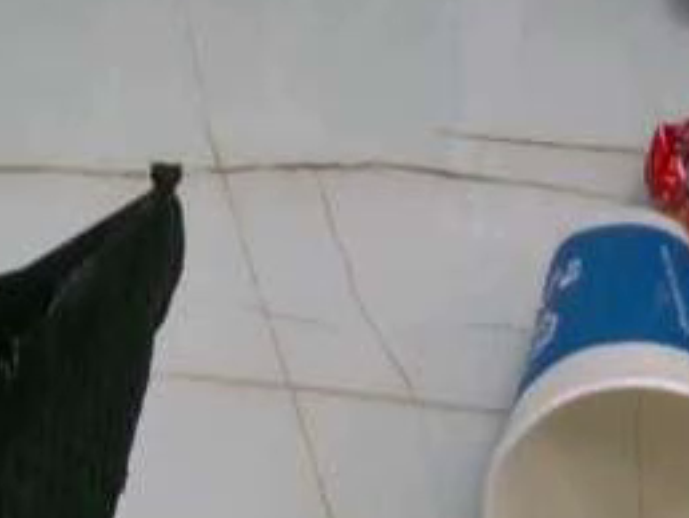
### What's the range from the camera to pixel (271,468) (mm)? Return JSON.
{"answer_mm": 332}

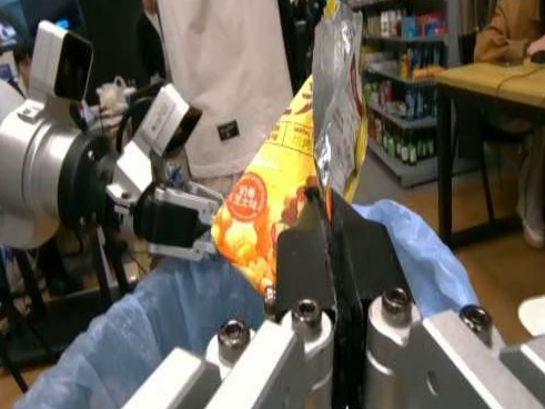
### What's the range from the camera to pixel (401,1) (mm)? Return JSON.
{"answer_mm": 2865}

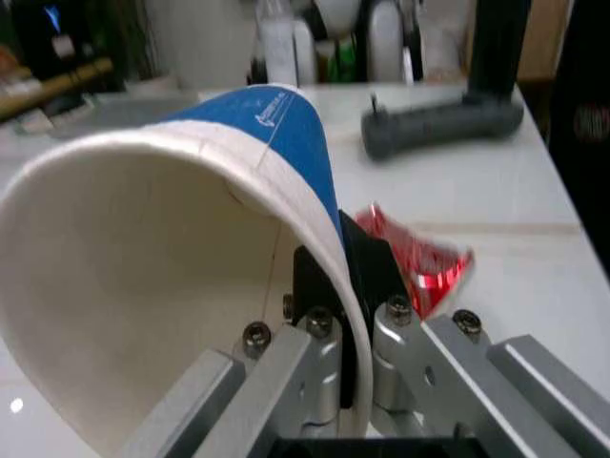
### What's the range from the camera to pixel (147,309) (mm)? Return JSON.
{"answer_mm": 151}

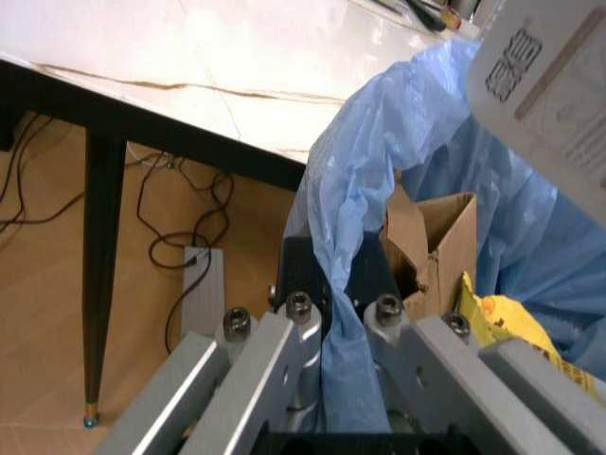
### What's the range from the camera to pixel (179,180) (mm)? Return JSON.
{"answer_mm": 1252}

